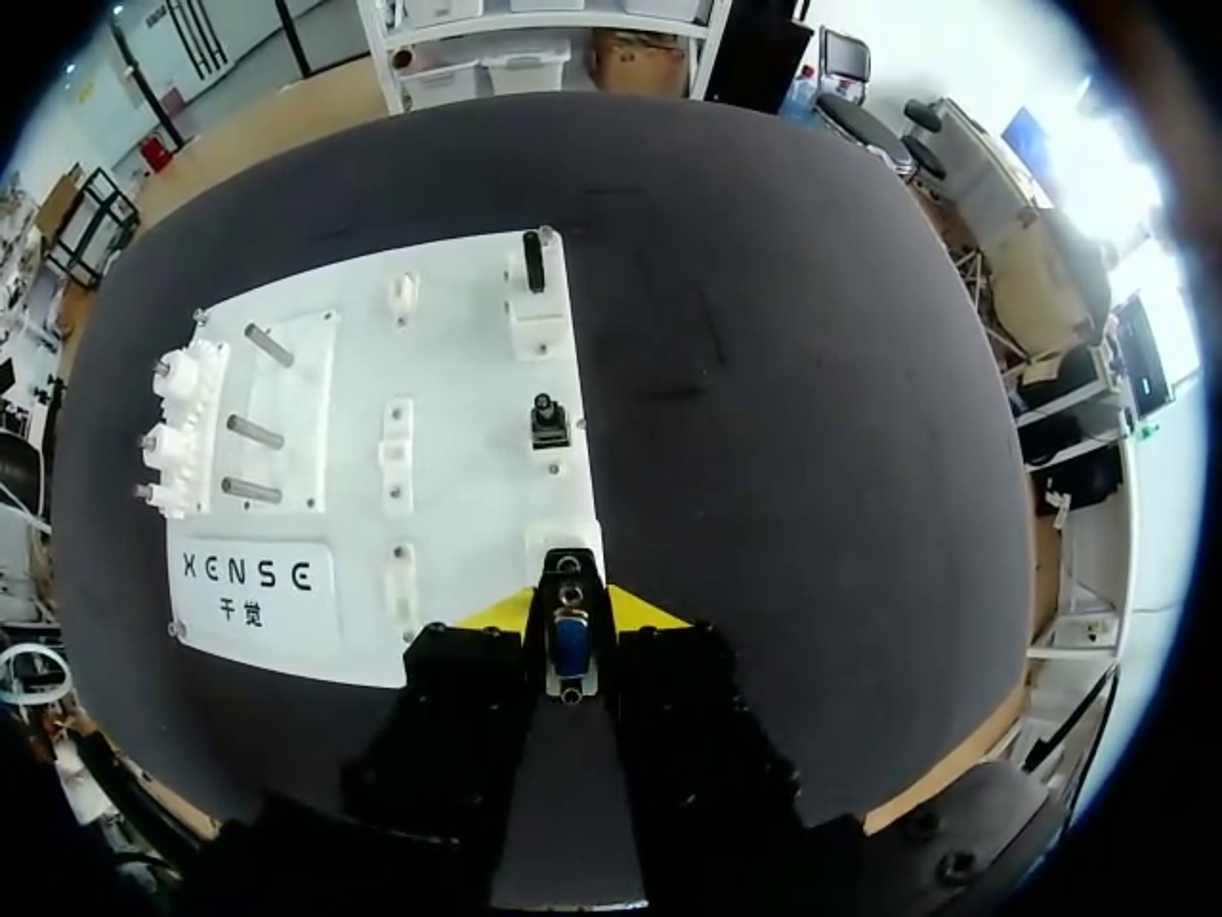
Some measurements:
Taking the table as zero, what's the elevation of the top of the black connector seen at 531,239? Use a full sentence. Measured up from the table, the highest point of the black connector seen at 531,239 is at 6.1 centimeters.
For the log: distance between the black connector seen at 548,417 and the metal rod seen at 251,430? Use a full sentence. The distance from the black connector seen at 548,417 to the metal rod seen at 251,430 is 15.2 centimeters.
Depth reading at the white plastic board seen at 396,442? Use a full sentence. The estimated depth of the white plastic board seen at 396,442 from the camera is 18.4 centimeters.
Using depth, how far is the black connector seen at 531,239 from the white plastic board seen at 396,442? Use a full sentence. The Euclidean distance from the black connector seen at 531,239 to the white plastic board seen at 396,442 measures 11.6 centimeters.
